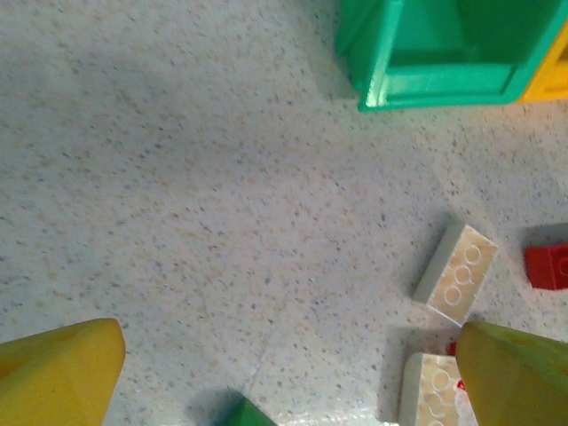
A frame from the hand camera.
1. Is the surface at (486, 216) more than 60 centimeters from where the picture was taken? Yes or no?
No
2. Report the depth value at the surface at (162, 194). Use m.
0.222 meters
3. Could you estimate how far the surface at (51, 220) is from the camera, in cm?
20.8 centimeters
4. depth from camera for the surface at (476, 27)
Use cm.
26.2 centimeters
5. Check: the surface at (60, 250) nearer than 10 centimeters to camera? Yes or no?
No
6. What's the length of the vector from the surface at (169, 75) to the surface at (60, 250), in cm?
13.0 centimeters
